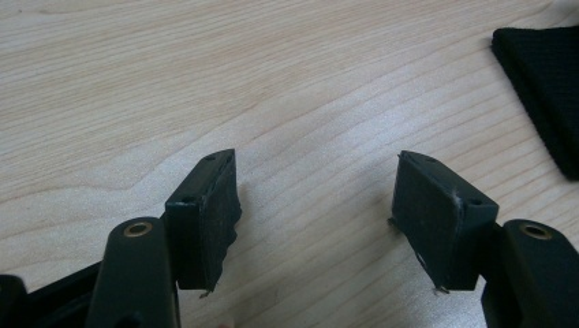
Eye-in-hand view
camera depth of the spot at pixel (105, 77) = 129 millimeters
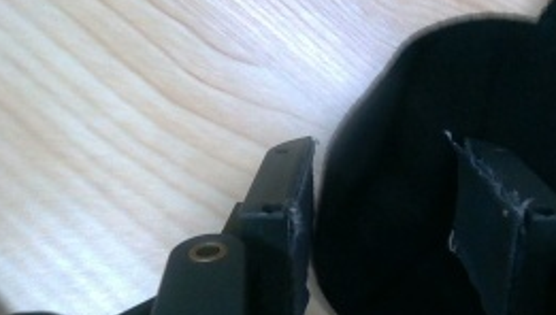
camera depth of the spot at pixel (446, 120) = 96 millimeters
